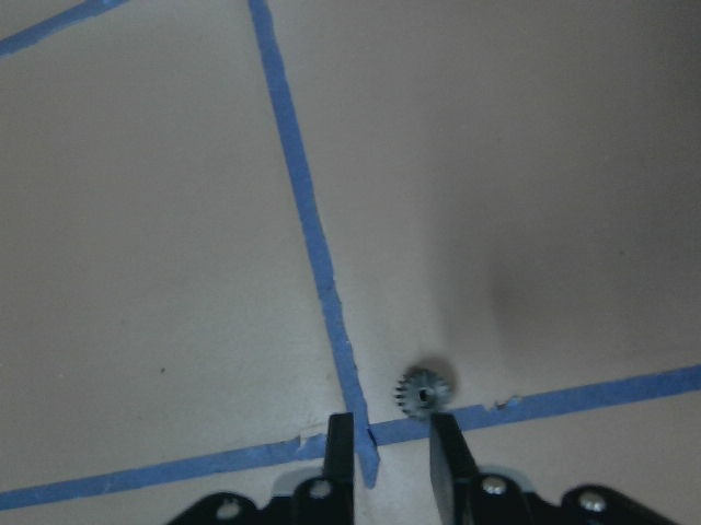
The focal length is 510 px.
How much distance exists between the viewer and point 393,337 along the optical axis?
0.226 m

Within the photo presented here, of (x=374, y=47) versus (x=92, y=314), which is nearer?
(x=374, y=47)

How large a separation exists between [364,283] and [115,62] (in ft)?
0.561

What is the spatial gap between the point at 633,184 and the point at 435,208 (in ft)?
0.258

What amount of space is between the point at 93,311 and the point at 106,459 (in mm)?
77

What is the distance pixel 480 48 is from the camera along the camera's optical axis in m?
0.217

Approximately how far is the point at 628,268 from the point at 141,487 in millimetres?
249

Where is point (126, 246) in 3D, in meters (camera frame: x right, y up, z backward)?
(-0.114, 0.008, -0.258)

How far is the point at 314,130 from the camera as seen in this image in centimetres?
23.4

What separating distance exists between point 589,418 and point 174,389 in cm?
19.0

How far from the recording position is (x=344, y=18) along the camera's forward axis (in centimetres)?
23.1

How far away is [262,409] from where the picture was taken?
0.241 meters

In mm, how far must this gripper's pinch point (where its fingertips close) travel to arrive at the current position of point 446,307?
77

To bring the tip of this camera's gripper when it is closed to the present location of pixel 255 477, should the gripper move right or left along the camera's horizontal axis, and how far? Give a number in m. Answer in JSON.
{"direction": "left", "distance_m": 0.058}

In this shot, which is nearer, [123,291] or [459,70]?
[459,70]

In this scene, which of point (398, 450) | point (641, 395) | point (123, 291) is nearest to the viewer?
point (641, 395)

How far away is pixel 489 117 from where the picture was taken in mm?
216

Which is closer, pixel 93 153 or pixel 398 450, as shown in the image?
pixel 398 450

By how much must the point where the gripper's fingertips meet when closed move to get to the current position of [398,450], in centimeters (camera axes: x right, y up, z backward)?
(0.8, -2.6, -6.6)

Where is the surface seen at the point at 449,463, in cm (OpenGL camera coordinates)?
(2.4, -5.0, -12.6)

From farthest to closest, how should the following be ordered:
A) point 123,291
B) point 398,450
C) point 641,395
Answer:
point 123,291 > point 398,450 > point 641,395

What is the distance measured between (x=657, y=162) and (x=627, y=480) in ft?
0.420

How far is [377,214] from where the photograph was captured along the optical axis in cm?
22.7

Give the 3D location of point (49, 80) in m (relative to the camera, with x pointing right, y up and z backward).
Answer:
(-0.160, 0.097, -0.269)

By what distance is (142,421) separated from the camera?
0.841ft

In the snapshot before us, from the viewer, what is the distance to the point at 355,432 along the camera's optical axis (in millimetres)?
230

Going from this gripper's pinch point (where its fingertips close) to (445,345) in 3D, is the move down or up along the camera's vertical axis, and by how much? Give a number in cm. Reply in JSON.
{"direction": "up", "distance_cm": 2.2}
